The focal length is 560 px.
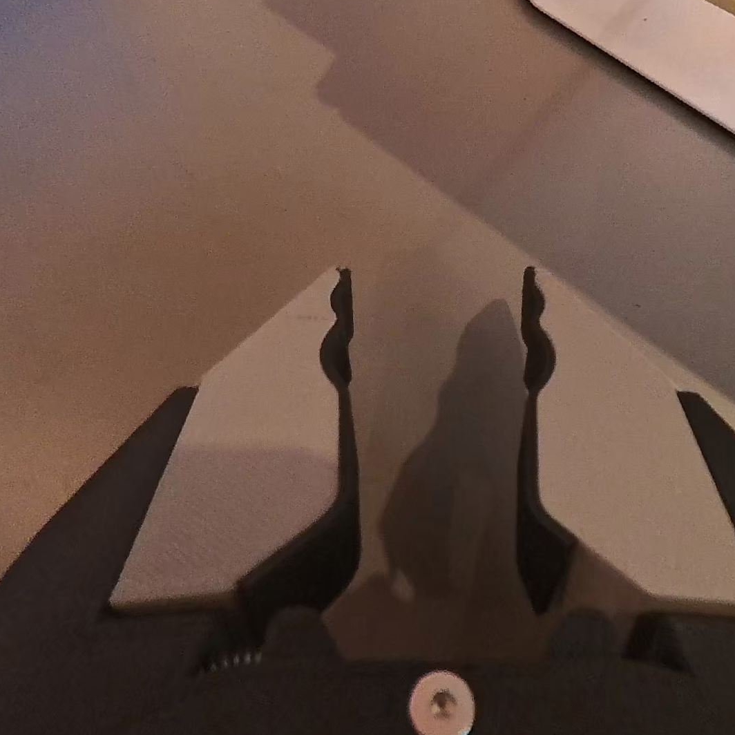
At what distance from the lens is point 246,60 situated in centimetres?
21.3

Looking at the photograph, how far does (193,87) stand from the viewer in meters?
0.21

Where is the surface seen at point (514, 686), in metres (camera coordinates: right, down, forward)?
(0.014, 0.029, 0.052)

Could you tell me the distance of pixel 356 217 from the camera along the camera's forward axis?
185mm

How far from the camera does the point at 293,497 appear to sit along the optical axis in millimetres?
78

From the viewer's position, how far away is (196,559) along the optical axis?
71 mm

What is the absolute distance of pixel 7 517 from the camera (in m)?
0.18

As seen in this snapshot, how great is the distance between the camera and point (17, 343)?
0.19 meters

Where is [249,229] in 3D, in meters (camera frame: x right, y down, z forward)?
(-0.038, -0.048, 0.191)

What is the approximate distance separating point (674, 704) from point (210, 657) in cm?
4.6

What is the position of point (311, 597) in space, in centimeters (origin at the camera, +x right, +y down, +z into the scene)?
(-0.6, 2.9, 7.5)

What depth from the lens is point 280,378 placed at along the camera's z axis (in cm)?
9.8

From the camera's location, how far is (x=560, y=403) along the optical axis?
0.288 ft
